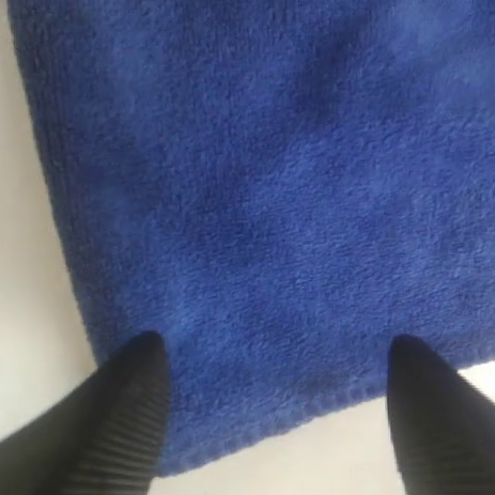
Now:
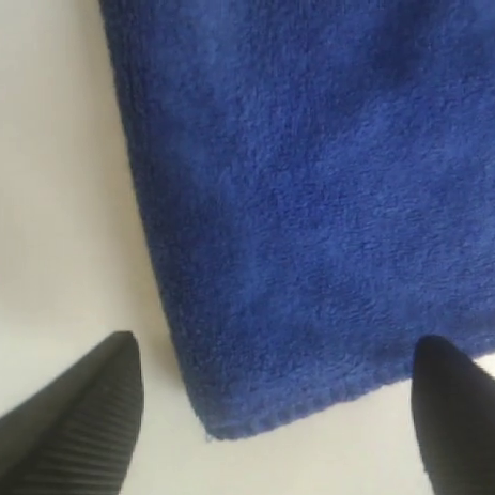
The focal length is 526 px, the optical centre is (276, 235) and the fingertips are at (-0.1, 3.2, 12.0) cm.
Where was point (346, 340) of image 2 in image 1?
[278, 374]
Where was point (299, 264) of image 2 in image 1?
[230, 302]
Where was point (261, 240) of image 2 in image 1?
[189, 280]
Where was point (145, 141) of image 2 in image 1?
[64, 193]
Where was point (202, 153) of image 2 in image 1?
[124, 200]
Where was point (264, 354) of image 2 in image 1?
[190, 394]
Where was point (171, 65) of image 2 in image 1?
[88, 118]
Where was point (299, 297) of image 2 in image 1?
[230, 335]
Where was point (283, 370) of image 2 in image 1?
[210, 409]
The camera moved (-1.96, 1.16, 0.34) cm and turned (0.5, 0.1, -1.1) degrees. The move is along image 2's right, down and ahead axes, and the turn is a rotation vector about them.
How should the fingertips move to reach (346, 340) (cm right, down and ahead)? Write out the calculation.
Match in image 1: (278, 374)
Lens distortion: small
Corrected for the turn = (278, 374) rotated by (-0.5, -0.1, 1.1) degrees = (274, 379)
Parallax in x = 274 - 346 = -72 px
Pixels from centre = 274 - 276 = -2 px
Depth = (focal length × move right - pixels from centre × move ahead) / parallax = (526 × (-1.96) - (-2) × 0.34) / (-72) = (-1030.96 - (-0.68)) / (-72) = -1030.28 / (-72) = 14.3 cm
Right of the camera = (x - centre x) × depth / focal length = (346 - 276) × 14.3 / 526 = 1.9 cm
Down from the camera = (y - centre y) × depth / focal length = (340 - 235) × 14.3 / 526 = 2.9 cm
Offset = (right, down, depth) - fingertips = (1.9, 2.9, 14.3) - (-0.1, 3.2, 12.0) = (2.0, -0.3, 2.3) cm
Is that point where the fingertips would close? no
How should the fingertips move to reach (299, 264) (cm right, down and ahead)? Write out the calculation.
Match in image 1: (230, 302)
Lens distortion: small
Corrected for the turn = (230, 302) rotated by (-0.5, -0.1, 1.1) degrees = (228, 306)
Parallax in x = 228 - 299 = -71 px
Pixels from centre = 228 - 276 = -48 px
Depth = (focal length × move right - pixels from centre × move ahead) / parallax = (526 × (-1.96) - (-48) × 0.34) / (-71) = (-1030.96 - (-16.32)) / (-71) = -1014.64 / (-71) = 14.3 cm
Right of the camera = (x - centre x) × depth / focal length = (299 - 276) × 14.3 / 526 = 0.6 cm
Down from the camera = (y - centre y) × depth / focal length = (264 - 235) × 14.3 / 526 = 0.8 cm
Offset = (right, down, depth) - fingertips = (0.6, 0.8, 14.3) - (-0.1, 3.2, 12.0) = (0.7, -2.4, 2.3) cm
Is that point where the fingertips would close? no
